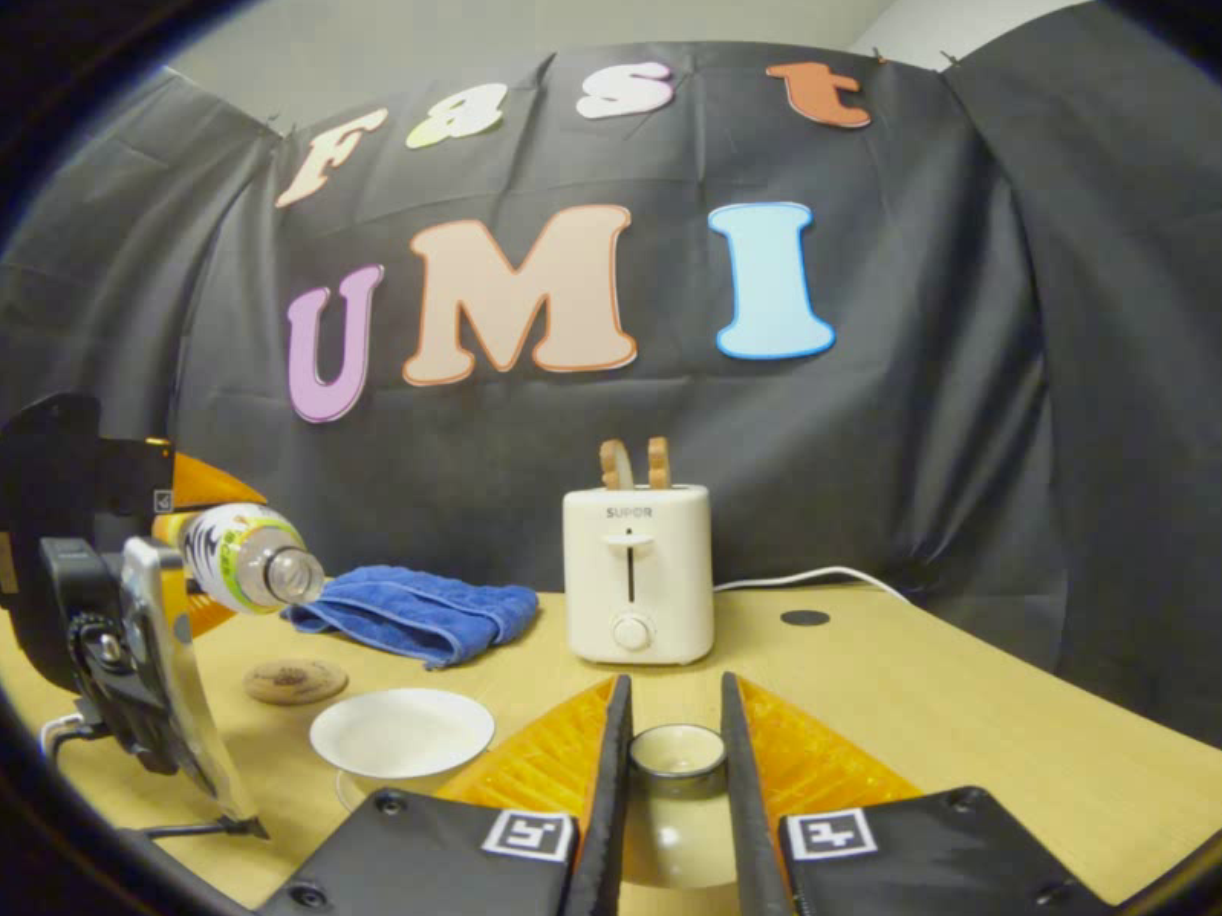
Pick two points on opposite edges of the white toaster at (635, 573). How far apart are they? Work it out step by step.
True span: about 13.3 cm
Edge pixels: (565, 575), (710, 571)
Span in pixels = sqrt((710 - 565)^2 + (575 - 571)^2) = 145 px
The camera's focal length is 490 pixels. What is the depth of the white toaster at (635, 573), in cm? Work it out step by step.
Distance = focal length * true span / span in pixels = 490 * 13.3 / 145 = 44.9 cm
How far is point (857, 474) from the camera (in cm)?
69.5
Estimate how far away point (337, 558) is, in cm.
75.5
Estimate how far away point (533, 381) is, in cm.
75.5
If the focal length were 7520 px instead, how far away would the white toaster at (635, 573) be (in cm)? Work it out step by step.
Distance = focal length * true span / span in pixels = 7520 * 13.3 / 145 = 689.8 cm
